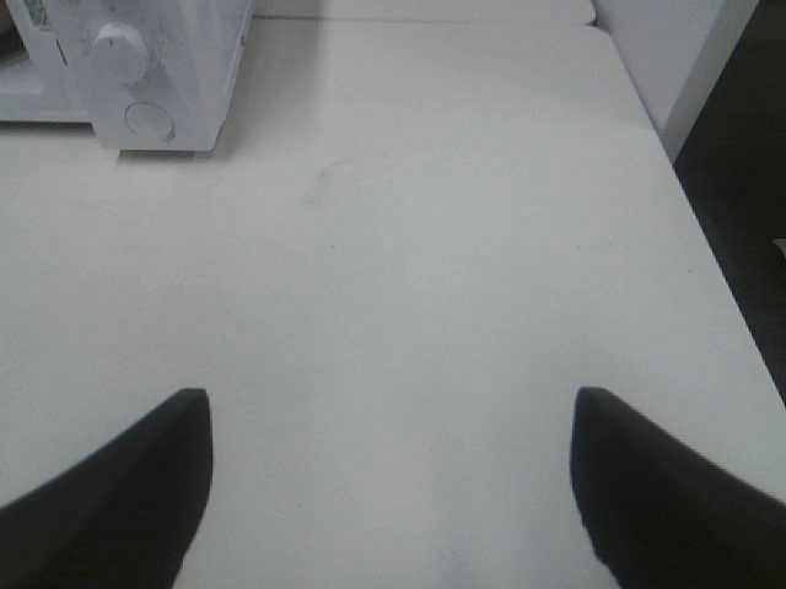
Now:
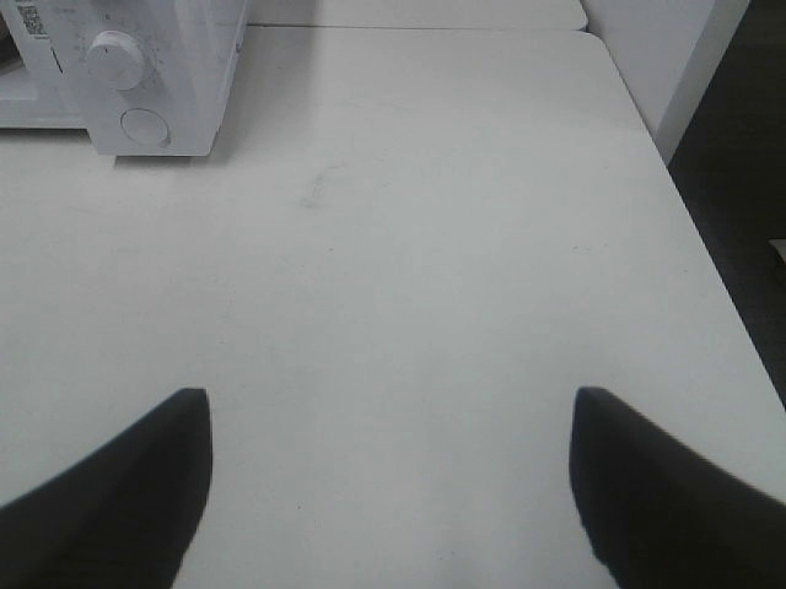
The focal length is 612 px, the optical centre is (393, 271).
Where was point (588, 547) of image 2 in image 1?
[589, 548]
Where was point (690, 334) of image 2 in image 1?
[694, 335]
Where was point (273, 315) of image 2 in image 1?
[276, 312]
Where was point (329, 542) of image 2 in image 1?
[330, 541]
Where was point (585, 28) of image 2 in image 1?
[593, 22]
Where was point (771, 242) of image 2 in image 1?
[775, 241]
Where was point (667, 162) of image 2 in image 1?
[673, 161]
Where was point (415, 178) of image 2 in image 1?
[420, 175]
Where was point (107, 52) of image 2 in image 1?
[112, 44]
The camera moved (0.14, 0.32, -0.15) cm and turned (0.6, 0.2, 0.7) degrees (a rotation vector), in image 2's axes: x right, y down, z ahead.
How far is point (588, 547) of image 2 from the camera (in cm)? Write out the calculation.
Same point in image 1: (589, 548)
Lens distortion: small
Without the rotation = (589, 548) rotated by (-0.6, -0.2, -0.7) degrees = (591, 553)
Parallax in y = 553 − 547 = 6 px, too small to triangulate
Estimated depth ≈ 33.9 cm
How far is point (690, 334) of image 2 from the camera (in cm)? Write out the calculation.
Same point in image 1: (694, 335)
Lens distortion: small
Without the rotation = (694, 335) rotated by (-0.6, -0.2, -0.7) degrees = (692, 338)
Parallax in y = 338 − 334 = 4 px, too small to triangulate
Estimated depth ≈ 43.5 cm
